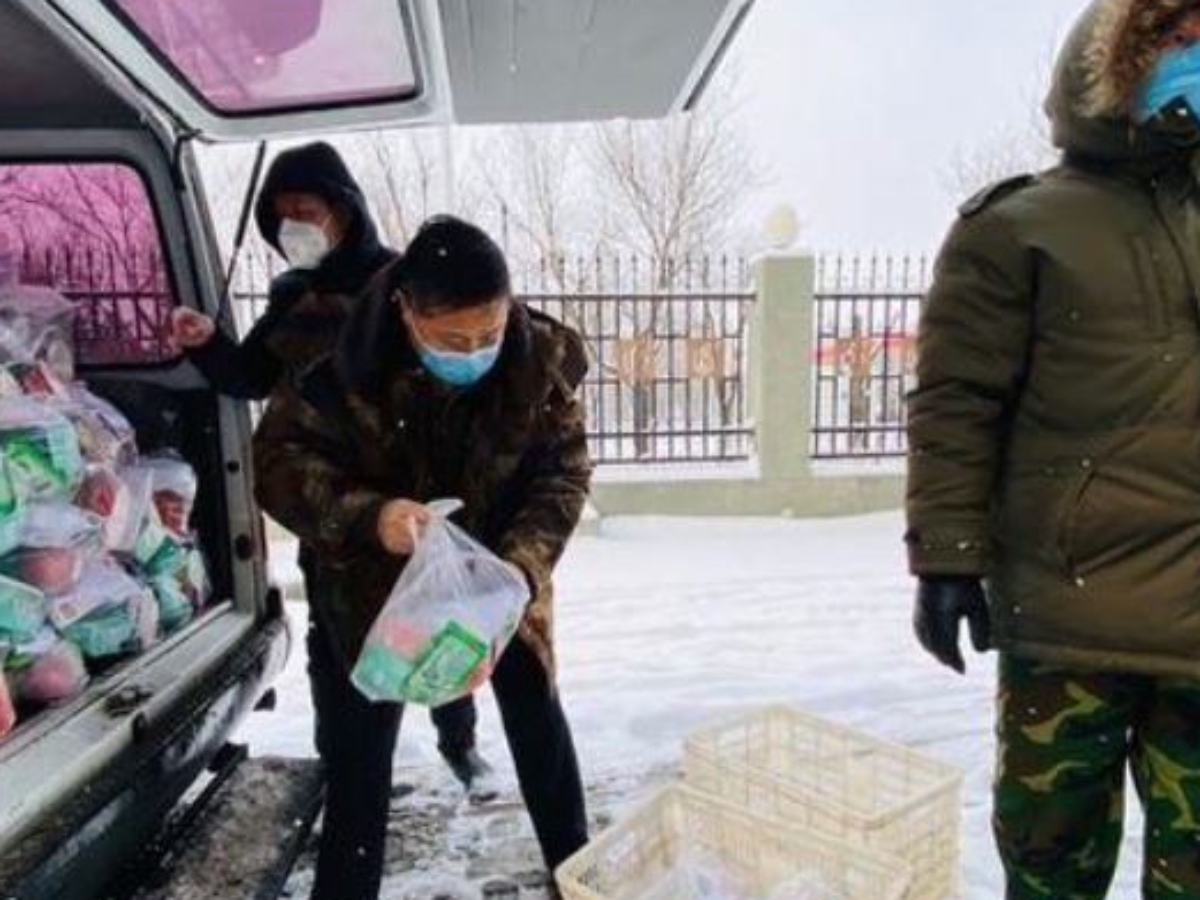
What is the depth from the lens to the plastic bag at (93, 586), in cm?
241.8
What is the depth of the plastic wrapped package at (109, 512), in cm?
252.3
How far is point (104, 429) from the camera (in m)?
2.631
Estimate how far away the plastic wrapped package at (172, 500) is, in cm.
281.6
